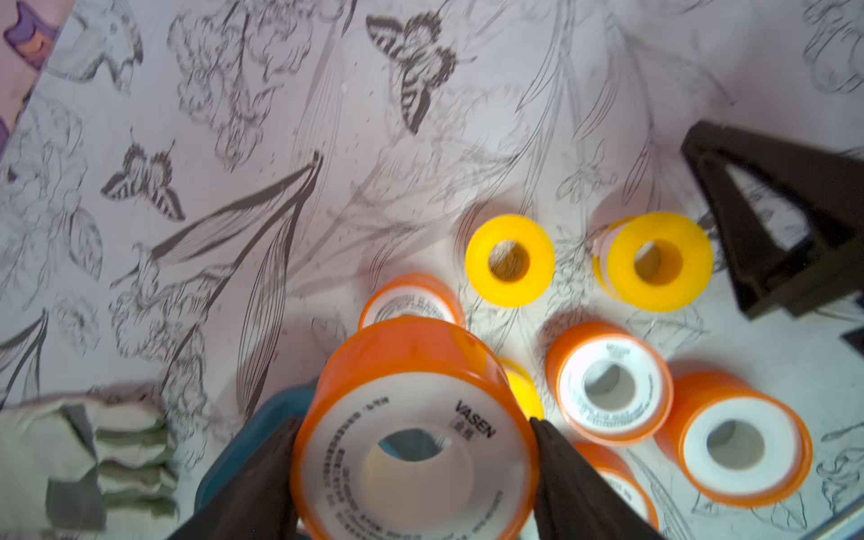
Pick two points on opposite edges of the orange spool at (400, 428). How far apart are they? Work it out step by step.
True span: about 6.3 cm
Edges: (300, 428), (530, 428)
Apparent span = 530 - 300 = 230 px
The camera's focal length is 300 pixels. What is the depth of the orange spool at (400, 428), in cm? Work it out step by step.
Distance = focal length * true span / apparent span = 300 * 6.3 / 230 = 8.2 cm
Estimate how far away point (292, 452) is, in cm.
8.5
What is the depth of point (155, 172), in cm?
27.4
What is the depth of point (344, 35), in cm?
23.4
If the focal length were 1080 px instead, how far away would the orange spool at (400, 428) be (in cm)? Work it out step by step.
Distance = focal length * true span / apparent span = 1080 * 6.3 / 230 = 29.6 cm
